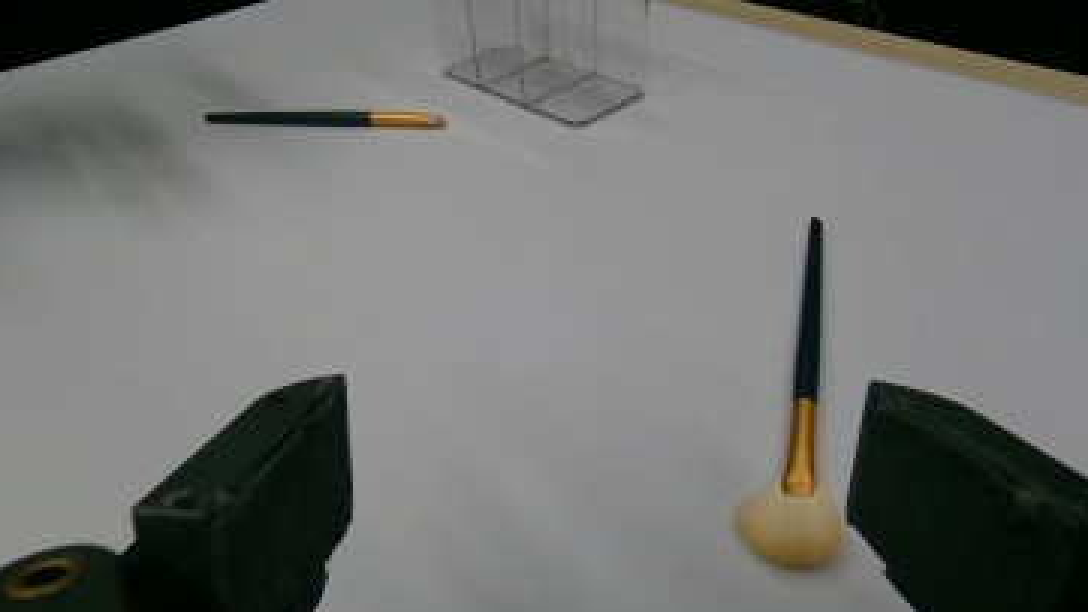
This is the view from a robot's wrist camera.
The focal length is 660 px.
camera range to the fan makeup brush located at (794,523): 177 mm.
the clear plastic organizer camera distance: 359 mm.
